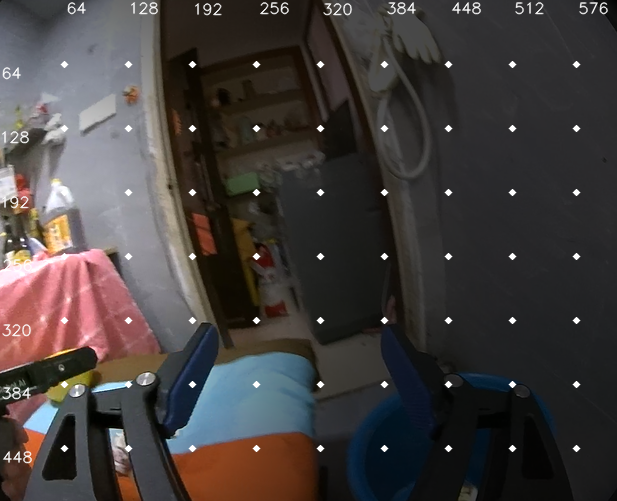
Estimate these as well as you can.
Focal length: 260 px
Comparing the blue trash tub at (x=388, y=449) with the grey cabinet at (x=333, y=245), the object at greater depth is the grey cabinet.
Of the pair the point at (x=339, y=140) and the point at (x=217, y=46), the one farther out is the point at (x=217, y=46).
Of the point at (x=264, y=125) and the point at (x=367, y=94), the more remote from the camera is the point at (x=264, y=125).
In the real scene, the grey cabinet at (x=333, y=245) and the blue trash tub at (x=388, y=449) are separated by 0.931 m, point to point.
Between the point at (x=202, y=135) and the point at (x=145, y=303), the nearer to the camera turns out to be the point at (x=145, y=303).
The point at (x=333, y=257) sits 1.193 m from the camera.
